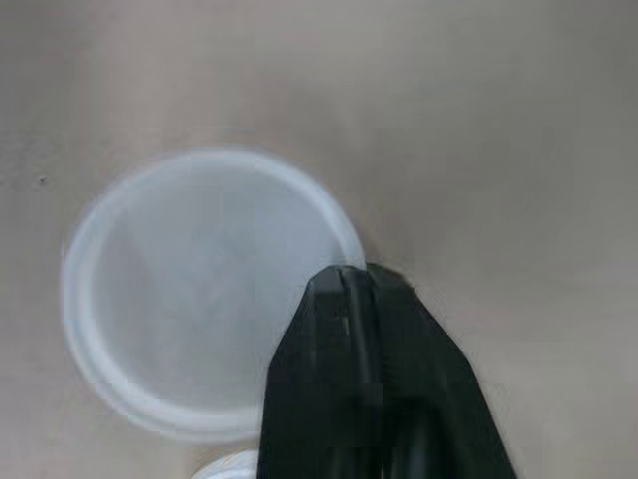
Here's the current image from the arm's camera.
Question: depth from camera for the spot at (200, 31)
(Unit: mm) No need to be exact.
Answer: 98 millimetres

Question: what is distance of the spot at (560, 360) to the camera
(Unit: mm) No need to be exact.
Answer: 101 millimetres

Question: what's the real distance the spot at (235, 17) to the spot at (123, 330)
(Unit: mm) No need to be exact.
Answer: 83 millimetres

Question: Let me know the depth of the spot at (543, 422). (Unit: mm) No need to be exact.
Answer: 102 millimetres

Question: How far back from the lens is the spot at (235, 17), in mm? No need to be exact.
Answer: 98 millimetres

